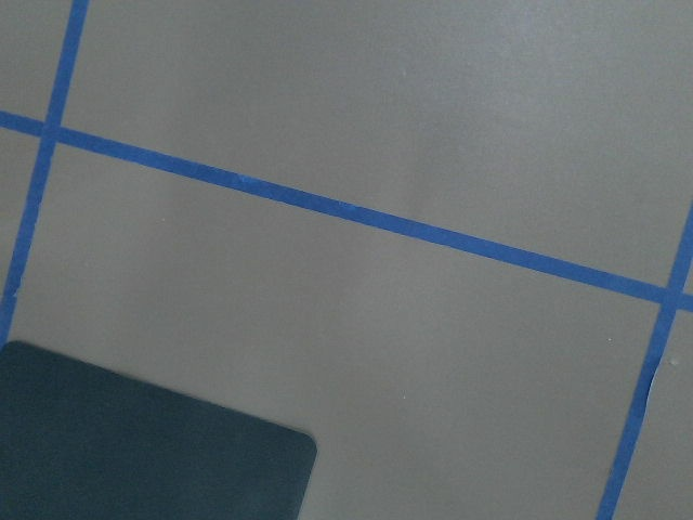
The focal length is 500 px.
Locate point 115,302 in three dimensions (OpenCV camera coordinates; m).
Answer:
(-0.145, 0.028, 0.312)

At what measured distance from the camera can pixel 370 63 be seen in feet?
0.99

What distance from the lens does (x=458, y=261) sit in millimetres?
305

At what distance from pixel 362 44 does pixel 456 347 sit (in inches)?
7.58

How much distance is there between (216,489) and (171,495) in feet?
0.10

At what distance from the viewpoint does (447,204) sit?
304 mm

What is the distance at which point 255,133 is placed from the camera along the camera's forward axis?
0.31 m

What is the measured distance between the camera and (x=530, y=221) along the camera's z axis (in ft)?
0.99

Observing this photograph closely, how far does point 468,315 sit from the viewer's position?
1.004 feet

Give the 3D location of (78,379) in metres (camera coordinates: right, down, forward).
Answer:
(-0.169, 0.076, 0.314)

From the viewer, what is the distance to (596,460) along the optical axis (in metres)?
0.31

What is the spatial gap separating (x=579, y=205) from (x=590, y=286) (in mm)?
50

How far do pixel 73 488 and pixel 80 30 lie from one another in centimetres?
28.7

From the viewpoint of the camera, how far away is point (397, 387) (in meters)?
0.31

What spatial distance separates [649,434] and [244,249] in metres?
0.27

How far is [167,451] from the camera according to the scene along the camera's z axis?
31.4 cm

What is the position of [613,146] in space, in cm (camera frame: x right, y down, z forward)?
(16.0, -6.7, 29.9)

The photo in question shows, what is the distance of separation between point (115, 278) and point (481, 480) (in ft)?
0.85
